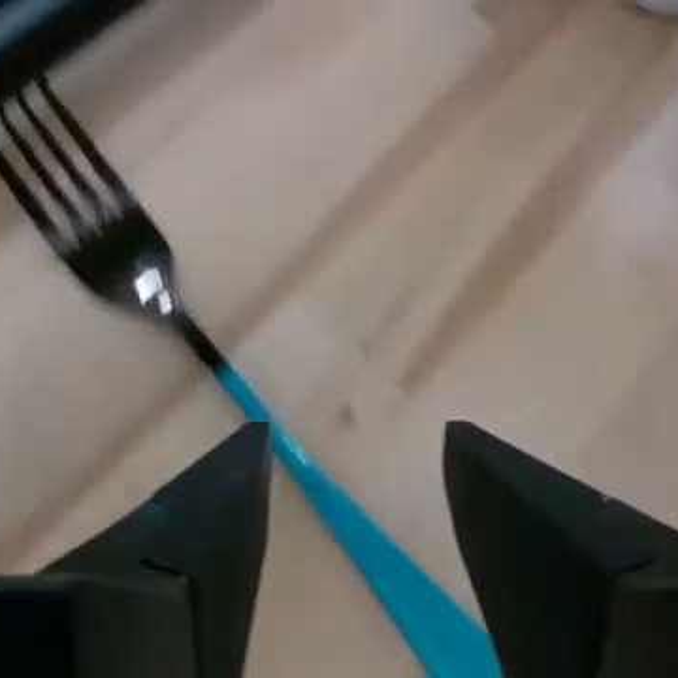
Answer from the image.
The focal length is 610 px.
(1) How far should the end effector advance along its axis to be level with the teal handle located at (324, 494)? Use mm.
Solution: 34mm.
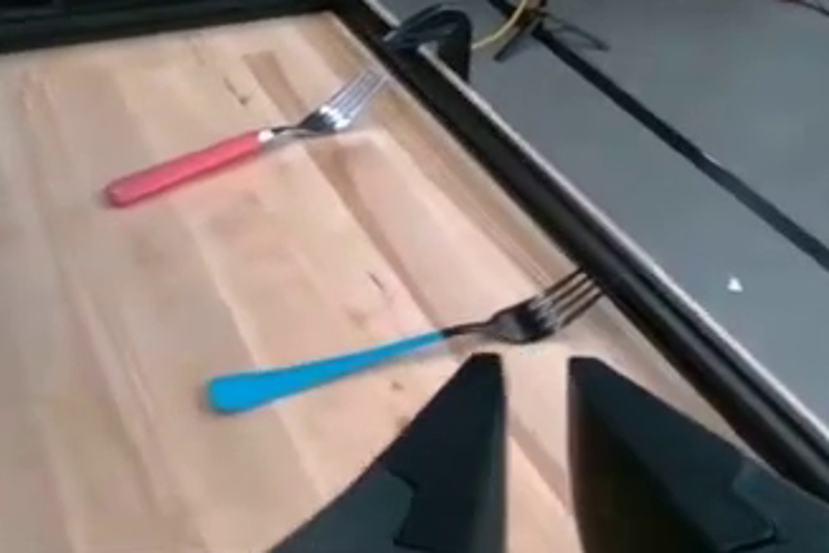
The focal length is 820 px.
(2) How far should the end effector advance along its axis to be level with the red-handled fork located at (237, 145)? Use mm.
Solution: 399mm.
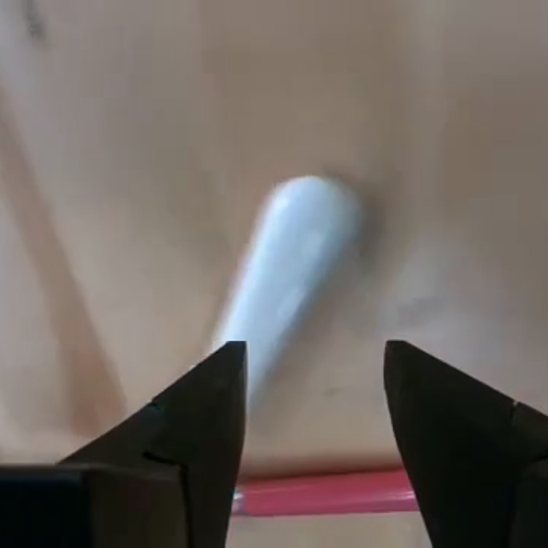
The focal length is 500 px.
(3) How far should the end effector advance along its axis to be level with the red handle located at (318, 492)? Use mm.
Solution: 29mm.
